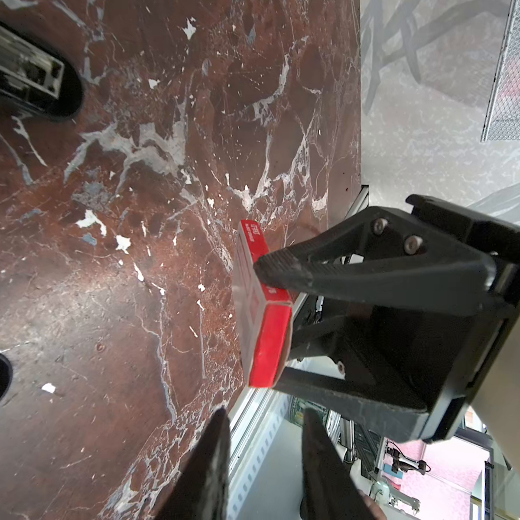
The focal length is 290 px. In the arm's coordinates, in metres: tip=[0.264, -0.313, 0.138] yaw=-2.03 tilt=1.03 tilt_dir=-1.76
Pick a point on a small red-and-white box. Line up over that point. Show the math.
Small red-and-white box: pixel (263, 304)
Going straight down, the gripper lands at: (62, 329)
Gap right in the picture ≈ 0.011 m
Gap up in the picture ≈ 0.034 m
Picture right, in the arm's axes = (cos(yaw), sin(yaw)) = (cos(-2.03), sin(-2.03)) = (-0.443, -0.896)
Picture up, in the arm's axes = (-sin(yaw), cos(yaw)) = (0.896, -0.443)
Move = gap right · picture right + gap up · picture up = 0.011 · (-0.443, -0.896) + 0.034 · (0.896, -0.443) = (0.026, -0.025) m
New position = tip + move = (0.264, -0.313) + (0.026, -0.025) = (0.290, -0.338) m
Length of the move = √(0.026² + (-0.025)²) = 0.036 m
Already lined up (within 0.02 m)? 0.036 ≥ 0.02, so no
